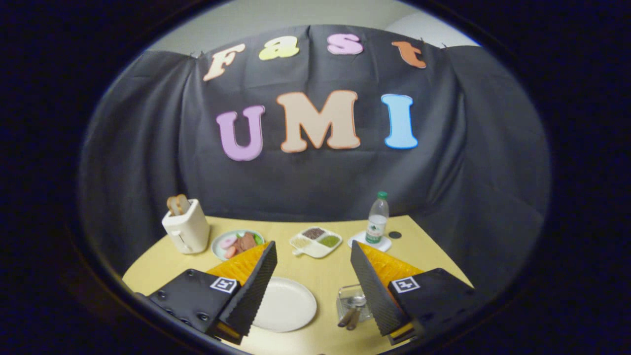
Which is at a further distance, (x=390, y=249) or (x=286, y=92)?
(x=286, y=92)

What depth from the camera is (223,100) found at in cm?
62.4

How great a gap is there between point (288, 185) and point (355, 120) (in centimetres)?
46.7

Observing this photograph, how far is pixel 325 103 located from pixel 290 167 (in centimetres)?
37.3

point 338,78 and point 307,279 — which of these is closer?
point 307,279

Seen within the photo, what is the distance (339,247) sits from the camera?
1.730ft

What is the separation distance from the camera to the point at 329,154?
0.710 meters

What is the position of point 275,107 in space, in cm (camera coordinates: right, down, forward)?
(-20.3, -40.4, 64.4)

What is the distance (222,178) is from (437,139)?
1134 millimetres

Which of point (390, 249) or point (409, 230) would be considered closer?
point (390, 249)

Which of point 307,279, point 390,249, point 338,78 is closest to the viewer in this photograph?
point 307,279

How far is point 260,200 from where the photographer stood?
785 mm

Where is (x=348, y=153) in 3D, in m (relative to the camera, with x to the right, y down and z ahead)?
(0.131, -0.157, 0.706)

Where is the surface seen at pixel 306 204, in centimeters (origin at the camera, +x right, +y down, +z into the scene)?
(-6.2, 11.7, 78.8)

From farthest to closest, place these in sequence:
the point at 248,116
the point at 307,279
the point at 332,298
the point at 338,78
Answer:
the point at 248,116 → the point at 338,78 → the point at 307,279 → the point at 332,298

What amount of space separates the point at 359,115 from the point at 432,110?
41.2cm

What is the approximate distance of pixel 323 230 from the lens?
62.2 centimetres

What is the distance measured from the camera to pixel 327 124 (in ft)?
2.185

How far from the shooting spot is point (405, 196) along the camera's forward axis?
0.740 metres

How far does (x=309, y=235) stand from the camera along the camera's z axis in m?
0.585

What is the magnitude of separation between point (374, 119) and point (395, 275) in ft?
2.394

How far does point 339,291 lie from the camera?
32.0cm

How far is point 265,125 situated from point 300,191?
0.390 m
